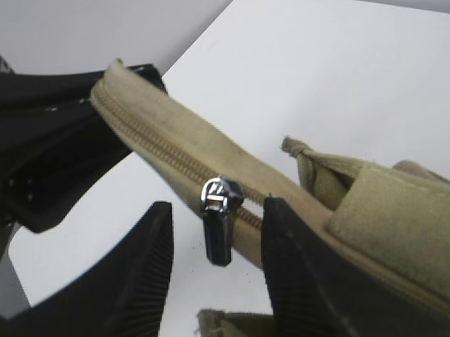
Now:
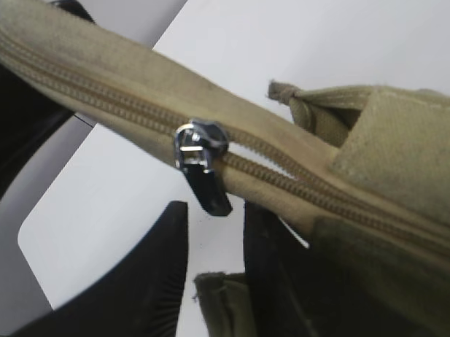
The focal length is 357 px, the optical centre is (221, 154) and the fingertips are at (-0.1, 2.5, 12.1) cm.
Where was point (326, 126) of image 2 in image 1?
[325, 181]
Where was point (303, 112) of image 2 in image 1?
[307, 167]
